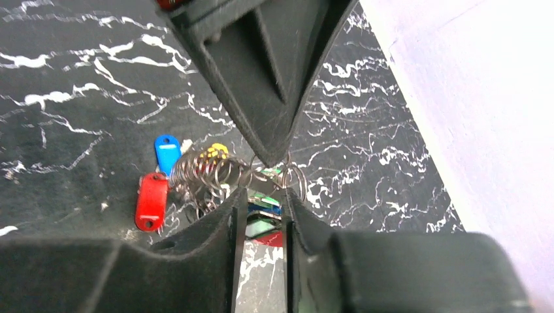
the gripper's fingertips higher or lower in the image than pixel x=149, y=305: Higher
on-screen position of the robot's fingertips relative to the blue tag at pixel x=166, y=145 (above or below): Below
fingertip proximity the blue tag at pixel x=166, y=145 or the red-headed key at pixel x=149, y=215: The red-headed key
